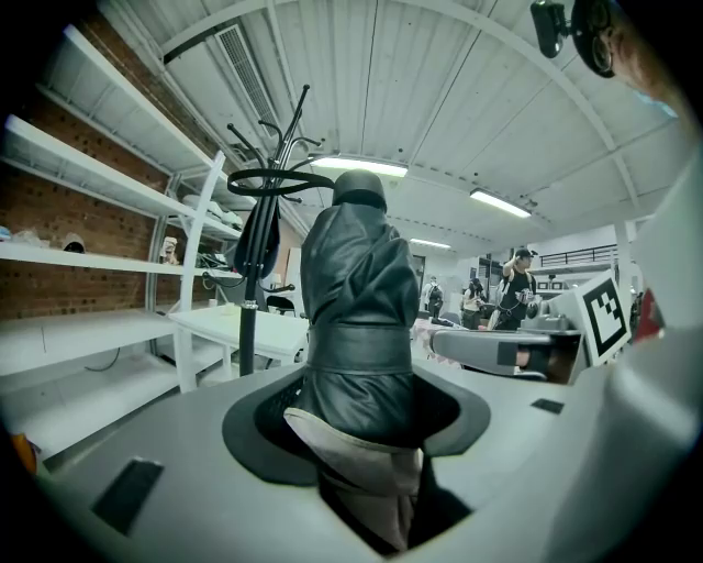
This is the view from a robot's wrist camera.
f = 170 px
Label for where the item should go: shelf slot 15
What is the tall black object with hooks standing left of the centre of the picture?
A coat rack
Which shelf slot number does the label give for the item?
The label gives shelf slot 15.
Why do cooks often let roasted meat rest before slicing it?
Resting helps the meat keep its juices when it is cut.
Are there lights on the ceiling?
Yes, there are lit strip lights on the ceiling.
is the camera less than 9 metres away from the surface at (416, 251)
Yes
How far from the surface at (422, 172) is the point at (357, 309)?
2.658 metres
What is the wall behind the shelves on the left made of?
Brick
